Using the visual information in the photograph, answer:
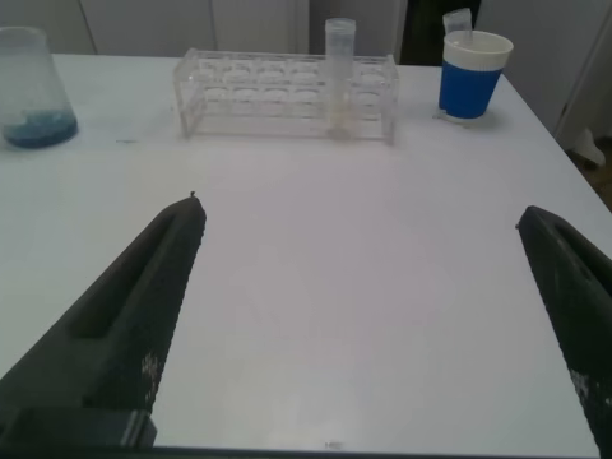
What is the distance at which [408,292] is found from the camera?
31.0 cm

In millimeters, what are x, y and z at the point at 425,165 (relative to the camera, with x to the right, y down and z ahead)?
(128, -69, 437)

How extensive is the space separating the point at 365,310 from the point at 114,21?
1404mm

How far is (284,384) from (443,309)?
0.127 metres

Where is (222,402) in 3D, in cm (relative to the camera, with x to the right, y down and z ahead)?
(-5.0, 10.4, 25.1)

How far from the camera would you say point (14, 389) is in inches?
2.59

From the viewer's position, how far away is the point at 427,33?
54.59 inches

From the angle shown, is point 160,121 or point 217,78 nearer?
point 217,78

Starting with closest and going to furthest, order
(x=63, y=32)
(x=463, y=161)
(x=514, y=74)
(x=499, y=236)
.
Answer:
(x=499, y=236) → (x=463, y=161) → (x=63, y=32) → (x=514, y=74)

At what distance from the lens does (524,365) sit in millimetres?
264

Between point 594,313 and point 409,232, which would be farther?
point 409,232

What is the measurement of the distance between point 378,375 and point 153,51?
141.2 centimetres

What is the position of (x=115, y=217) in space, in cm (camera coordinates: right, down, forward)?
(-17.0, -1.1, 37.8)

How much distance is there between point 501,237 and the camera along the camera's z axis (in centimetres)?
35.3

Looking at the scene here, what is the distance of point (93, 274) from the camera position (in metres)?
0.328

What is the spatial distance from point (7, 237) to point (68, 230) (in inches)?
1.91

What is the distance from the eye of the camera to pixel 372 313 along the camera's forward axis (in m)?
0.297

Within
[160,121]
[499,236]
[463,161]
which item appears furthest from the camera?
[160,121]

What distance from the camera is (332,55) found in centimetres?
43.5

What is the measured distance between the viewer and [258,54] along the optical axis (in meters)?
0.498

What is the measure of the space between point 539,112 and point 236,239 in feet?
5.216

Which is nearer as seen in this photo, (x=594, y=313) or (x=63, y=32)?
(x=594, y=313)

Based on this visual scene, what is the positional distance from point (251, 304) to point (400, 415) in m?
0.127
